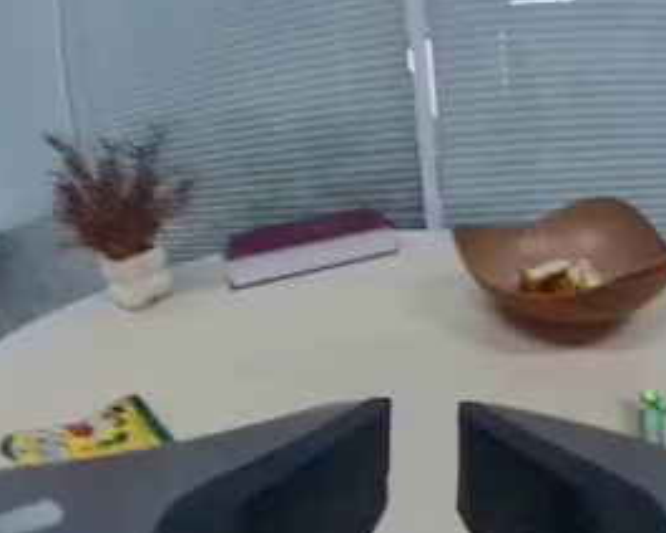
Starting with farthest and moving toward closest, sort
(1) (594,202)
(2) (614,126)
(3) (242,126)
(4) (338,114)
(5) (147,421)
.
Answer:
(3) (242,126)
(4) (338,114)
(2) (614,126)
(1) (594,202)
(5) (147,421)

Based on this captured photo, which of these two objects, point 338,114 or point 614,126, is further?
point 338,114

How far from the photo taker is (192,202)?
1031 mm

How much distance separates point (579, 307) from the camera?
0.27 meters

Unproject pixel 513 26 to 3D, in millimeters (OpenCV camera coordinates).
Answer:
(334, -466, 588)

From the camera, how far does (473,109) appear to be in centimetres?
68.2

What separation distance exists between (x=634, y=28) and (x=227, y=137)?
3.099ft

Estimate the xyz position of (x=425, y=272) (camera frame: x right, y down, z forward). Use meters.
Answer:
(0.130, 0.010, 0.527)

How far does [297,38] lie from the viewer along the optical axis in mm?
761

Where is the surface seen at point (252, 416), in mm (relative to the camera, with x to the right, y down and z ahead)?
(-71, 127, 324)

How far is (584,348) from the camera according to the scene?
11.68 inches

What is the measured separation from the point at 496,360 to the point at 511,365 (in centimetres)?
1.6

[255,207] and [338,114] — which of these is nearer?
[338,114]

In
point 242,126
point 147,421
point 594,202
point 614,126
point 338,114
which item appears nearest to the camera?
point 147,421

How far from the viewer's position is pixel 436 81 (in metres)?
0.69

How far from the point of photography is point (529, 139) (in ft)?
2.18

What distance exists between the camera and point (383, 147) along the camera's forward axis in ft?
2.59

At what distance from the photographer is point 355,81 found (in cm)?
75.5

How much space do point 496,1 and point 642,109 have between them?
372 mm

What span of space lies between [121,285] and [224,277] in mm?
162

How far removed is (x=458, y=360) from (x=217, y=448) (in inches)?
11.57

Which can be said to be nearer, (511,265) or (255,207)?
(511,265)

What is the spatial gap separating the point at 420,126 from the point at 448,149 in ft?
0.25
